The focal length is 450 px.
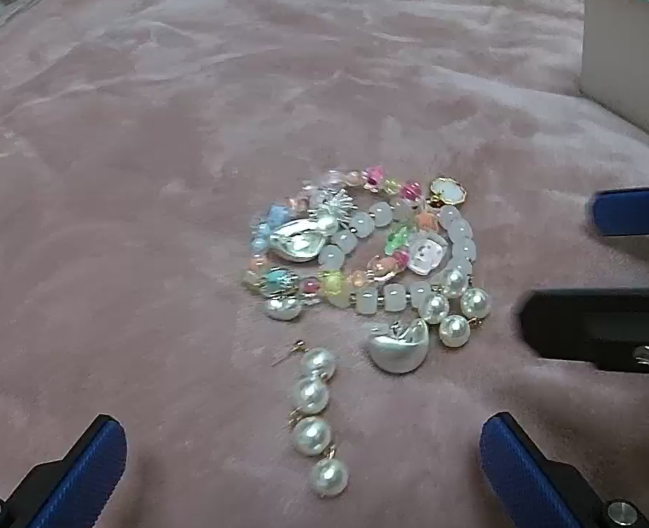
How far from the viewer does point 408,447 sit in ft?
0.409

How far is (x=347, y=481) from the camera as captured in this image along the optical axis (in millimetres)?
119

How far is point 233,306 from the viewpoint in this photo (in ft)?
0.529

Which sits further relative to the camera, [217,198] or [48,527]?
[217,198]

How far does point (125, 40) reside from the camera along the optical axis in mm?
332

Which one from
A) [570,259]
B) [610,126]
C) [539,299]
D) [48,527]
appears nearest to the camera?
[48,527]

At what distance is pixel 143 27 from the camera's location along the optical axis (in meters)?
0.348

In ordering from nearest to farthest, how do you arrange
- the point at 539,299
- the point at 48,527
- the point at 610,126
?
the point at 48,527 < the point at 539,299 < the point at 610,126

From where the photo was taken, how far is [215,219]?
19.0 centimetres

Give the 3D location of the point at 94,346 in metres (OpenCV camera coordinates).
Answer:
(-0.087, 0.030, 0.151)

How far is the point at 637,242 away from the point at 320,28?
10.94 inches

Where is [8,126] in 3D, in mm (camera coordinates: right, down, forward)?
(-225, -104, 251)

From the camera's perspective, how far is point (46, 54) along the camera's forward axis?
1.119ft

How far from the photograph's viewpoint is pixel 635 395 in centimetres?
12.1

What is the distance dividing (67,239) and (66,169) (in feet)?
0.190

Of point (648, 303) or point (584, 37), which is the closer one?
point (648, 303)

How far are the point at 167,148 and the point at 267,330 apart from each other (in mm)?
128

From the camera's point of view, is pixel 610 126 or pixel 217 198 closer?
pixel 217 198

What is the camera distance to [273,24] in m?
0.335

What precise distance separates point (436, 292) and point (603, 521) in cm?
10.6

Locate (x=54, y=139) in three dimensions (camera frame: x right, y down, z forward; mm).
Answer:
(-168, -82, 237)

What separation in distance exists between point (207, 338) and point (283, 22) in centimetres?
29.4

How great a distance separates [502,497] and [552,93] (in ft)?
0.847
